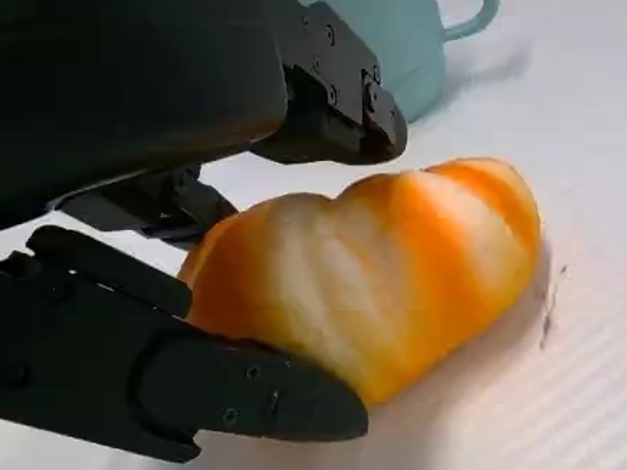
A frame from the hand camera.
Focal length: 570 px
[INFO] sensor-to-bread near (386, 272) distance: 12.9 cm
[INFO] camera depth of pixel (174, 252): 26.3 cm
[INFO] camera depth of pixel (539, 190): 19.0 cm
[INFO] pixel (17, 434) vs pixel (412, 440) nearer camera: pixel (412, 440)
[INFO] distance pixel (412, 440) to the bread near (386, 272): 4.0 cm
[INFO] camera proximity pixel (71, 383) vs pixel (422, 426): pixel (71, 383)
